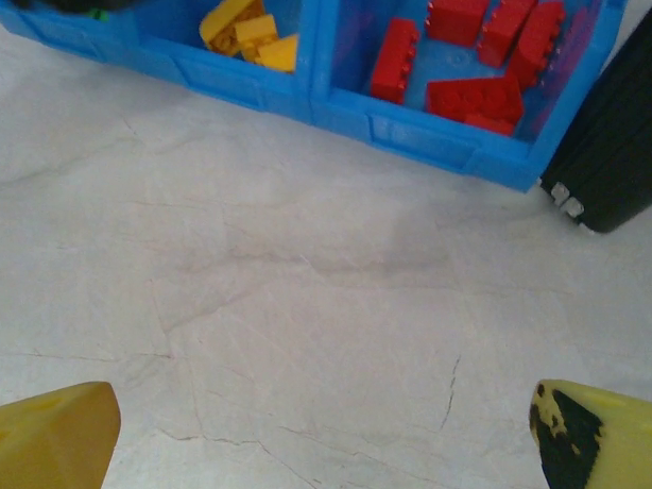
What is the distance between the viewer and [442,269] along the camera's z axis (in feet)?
0.935

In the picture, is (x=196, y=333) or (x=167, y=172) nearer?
(x=196, y=333)

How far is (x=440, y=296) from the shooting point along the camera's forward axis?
0.914ft

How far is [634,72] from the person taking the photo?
0.603 ft

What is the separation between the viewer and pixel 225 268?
0.978 ft

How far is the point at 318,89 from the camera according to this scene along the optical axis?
27.0 cm

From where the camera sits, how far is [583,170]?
0.240 metres

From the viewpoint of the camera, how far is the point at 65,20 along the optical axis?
0.324 meters

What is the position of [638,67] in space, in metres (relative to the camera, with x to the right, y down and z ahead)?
(0.134, -0.076, 0.181)

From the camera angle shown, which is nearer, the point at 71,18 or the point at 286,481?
the point at 286,481

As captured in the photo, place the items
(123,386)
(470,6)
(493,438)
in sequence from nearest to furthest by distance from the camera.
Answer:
1. (493,438)
2. (123,386)
3. (470,6)

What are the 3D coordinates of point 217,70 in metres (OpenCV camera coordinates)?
(-0.077, -0.124, 0.294)

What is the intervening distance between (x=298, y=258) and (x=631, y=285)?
0.218m

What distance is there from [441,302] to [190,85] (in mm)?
251

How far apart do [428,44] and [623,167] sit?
0.195 m

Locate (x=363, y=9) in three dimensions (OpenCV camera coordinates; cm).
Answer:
(2.5, -15.8, 28.0)

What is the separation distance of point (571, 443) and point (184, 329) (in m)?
0.252

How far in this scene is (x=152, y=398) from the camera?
27.1 cm

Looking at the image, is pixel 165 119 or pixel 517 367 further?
pixel 165 119

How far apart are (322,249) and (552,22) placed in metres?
0.236

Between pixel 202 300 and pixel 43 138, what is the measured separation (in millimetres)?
215

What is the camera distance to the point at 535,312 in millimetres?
270

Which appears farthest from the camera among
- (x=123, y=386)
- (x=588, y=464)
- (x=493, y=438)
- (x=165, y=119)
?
(x=165, y=119)
